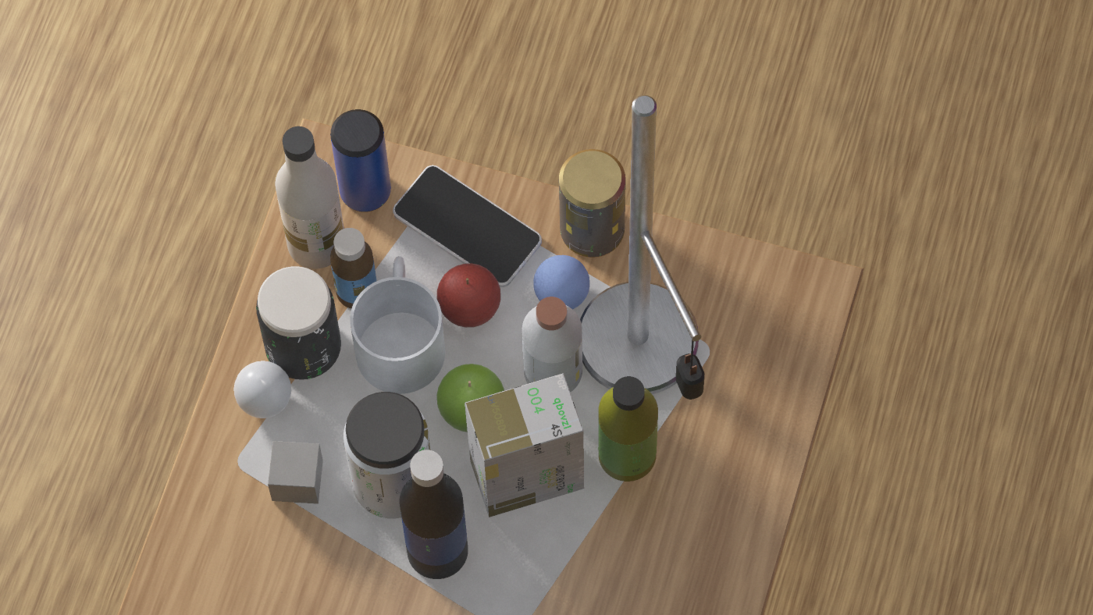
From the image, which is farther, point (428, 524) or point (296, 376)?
point (296, 376)

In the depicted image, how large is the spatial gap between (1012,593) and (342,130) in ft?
3.534

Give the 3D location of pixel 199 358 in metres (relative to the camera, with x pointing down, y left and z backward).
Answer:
(0.062, 0.418, -4.035)

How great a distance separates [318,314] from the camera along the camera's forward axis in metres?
3.247

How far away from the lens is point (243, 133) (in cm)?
415.7

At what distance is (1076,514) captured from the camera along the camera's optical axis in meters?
3.939

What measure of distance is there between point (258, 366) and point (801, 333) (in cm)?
54.4

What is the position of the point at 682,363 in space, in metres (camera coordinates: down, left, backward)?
(0.052, -0.127, -3.127)

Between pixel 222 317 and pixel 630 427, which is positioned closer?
pixel 630 427

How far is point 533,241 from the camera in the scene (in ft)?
11.146

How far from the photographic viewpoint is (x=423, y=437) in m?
3.175

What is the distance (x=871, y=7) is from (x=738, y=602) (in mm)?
1196

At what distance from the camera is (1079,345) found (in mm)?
4026

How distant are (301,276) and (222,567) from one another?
0.968 feet

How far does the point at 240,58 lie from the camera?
4200 mm

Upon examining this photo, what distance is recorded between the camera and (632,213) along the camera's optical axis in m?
3.072

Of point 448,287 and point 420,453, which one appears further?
point 448,287
